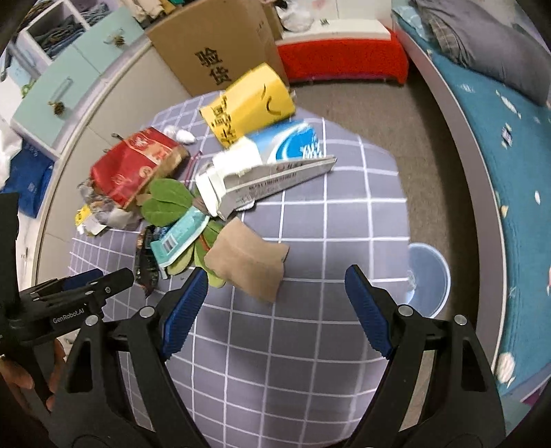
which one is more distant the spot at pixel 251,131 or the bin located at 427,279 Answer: the bin located at 427,279
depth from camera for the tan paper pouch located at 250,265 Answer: around 16.0 cm
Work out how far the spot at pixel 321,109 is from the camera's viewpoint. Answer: around 113.7 cm
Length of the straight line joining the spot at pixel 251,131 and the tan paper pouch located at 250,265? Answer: around 13.7 cm
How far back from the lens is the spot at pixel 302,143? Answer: around 18.6 cm
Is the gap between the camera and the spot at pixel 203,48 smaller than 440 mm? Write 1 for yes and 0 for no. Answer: 0
